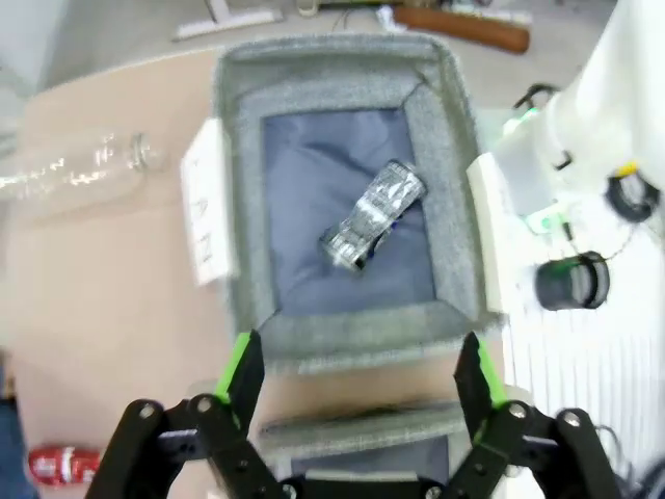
Okay, how far behind the spot at x=390, y=125 does the spot at x=483, y=27 sit? Report lengths in cm. Round it. Reply in plain English.
Answer: Relative to the camera, the spot at x=483, y=27 is deeper than the spot at x=390, y=125 by 93 centimetres.
depth of the spot at x=118, y=382
Report lengths in cm. Round it. Reply in plain English.
Answer: The z-distance from the camera to the spot at x=118, y=382 is 35 centimetres.
Looking at this photo, what's the depth of the spot at x=213, y=23? Report lengths in cm. Round it. Reply in plain English.
Answer: From the look of it, the spot at x=213, y=23 is 132 centimetres from the camera.
Give me the depth of the spot at x=267, y=235. Report lengths in cm. Round it. Reply in plain English.
Answer: The camera sees the spot at x=267, y=235 at a depth of 36 centimetres.
What depth would a depth sensor at the camera report for the spot at x=41, y=454? Report lengths in cm. Round it. Reply in plain English.
Answer: The photo places the spot at x=41, y=454 at a depth of 29 centimetres.
